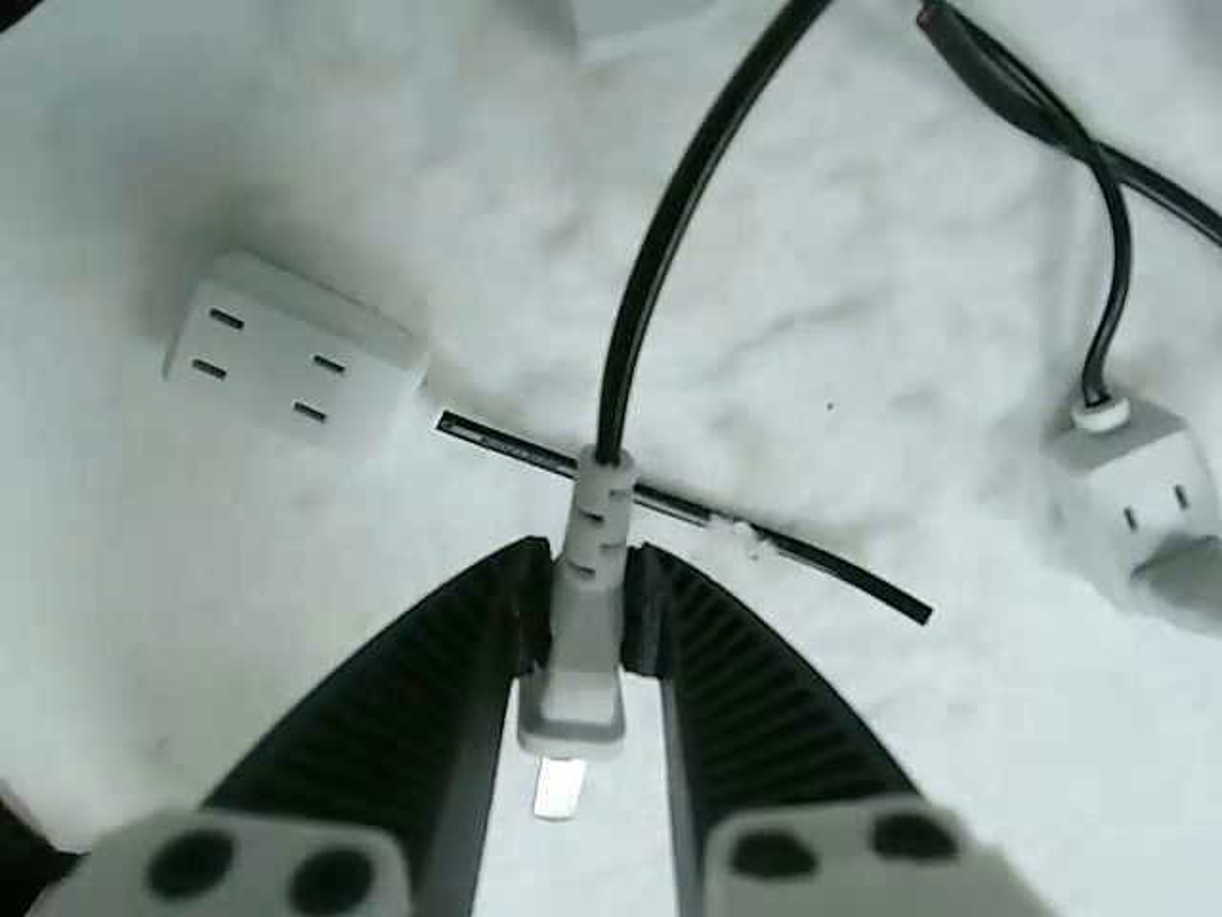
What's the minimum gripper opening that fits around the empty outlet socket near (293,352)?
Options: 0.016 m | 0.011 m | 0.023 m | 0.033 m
0.033 m
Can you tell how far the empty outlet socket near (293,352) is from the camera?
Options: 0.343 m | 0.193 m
0.193 m
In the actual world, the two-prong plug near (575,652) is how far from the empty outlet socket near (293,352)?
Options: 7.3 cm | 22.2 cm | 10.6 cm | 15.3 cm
10.6 cm
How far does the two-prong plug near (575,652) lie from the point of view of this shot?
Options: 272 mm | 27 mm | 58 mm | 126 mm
126 mm
